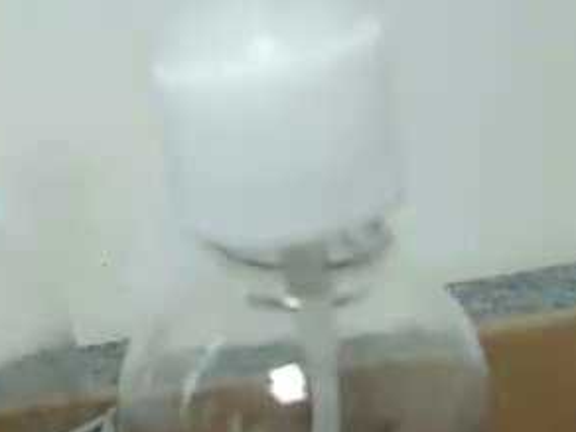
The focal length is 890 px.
Quick one: the spot at (525,162) nearer the lens than the spot at (113,85)? (Y/N)
N.
what depth is the spot at (543,150) at
Tell me briefly.
Close to 42.7 centimetres.
What's the camera's distance to the spot at (119,310)? Tell me briefly.
40.2 centimetres or so.
The spot at (233,314) is how far from the camera? Tell me briefly.
10.7 centimetres from the camera.
hey which is further back, the spot at (8,32) or the spot at (553,121)
Answer in a sentence.
The spot at (553,121) is farther.
How distant is the spot at (119,310) from the spot at (8,32)? Answer in a sentence.
They're about 13.3 centimetres apart.
What's the length of the vector from the spot at (525,162) to the spot at (233,314)? Tell me briefly.
Close to 34.2 centimetres.
